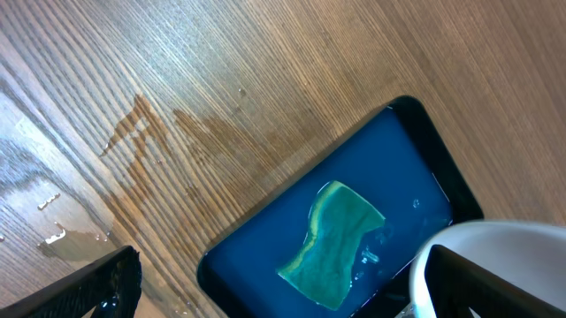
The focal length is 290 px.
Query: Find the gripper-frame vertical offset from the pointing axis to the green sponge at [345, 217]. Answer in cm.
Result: 10 cm down.
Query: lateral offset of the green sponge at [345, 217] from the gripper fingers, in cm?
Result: 6 cm to the right.
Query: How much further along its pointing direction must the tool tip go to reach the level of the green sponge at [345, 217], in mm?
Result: ~158 mm.
